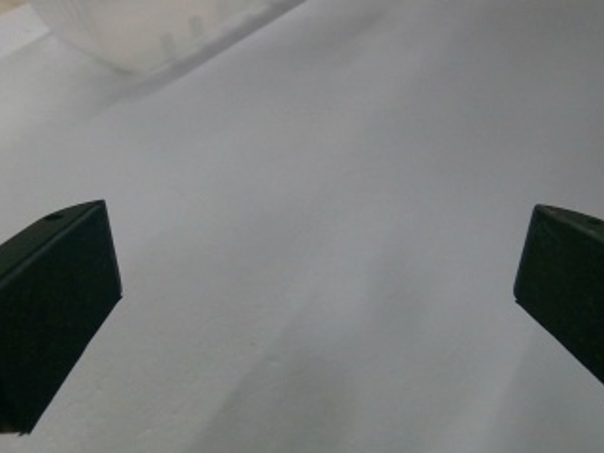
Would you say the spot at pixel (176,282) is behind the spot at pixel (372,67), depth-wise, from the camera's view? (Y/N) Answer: N
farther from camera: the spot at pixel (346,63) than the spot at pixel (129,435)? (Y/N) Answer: Y
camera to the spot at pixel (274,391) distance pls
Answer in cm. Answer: approximately 13.9 cm
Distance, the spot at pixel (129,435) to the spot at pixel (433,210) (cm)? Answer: approximately 14.7 cm
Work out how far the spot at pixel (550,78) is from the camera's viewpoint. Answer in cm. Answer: approximately 23.7 cm
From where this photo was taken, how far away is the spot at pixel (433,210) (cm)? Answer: approximately 18.3 cm
